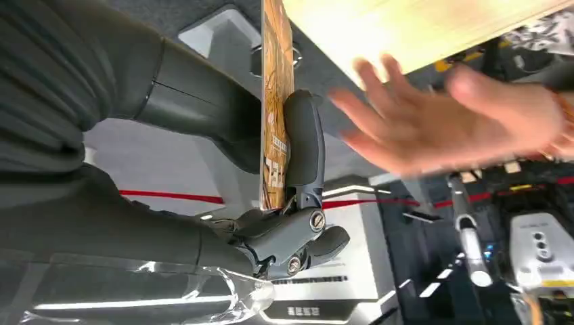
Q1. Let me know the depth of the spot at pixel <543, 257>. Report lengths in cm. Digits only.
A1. 136.3

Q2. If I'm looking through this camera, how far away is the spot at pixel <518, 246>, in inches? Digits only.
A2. 56.3

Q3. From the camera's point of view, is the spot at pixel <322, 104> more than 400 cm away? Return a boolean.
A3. False

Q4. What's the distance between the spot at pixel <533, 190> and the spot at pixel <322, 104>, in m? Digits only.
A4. 1.437

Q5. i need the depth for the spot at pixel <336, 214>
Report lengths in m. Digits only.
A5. 5.358

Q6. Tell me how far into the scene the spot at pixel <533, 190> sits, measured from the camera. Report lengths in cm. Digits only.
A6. 149.8

